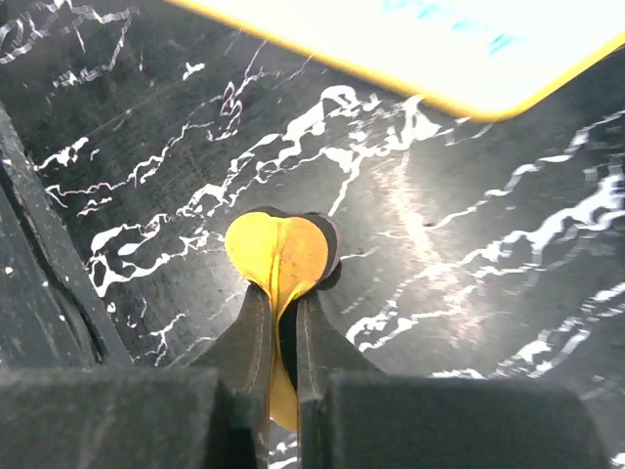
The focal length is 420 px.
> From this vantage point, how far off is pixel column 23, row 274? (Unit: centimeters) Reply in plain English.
Measured from the camera, pixel column 23, row 274 is 29 cm away.
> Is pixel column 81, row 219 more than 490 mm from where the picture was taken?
no
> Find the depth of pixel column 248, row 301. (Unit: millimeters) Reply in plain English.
The depth of pixel column 248, row 301 is 123 mm.
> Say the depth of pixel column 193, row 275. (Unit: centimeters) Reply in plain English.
The range from the camera to pixel column 193, row 275 is 28 cm.
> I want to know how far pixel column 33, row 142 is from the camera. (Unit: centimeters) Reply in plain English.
Pixel column 33, row 142 lies at roughly 29 cm from the camera.
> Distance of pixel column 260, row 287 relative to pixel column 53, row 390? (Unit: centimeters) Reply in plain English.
The distance of pixel column 53, row 390 from pixel column 260, row 287 is about 10 cm.
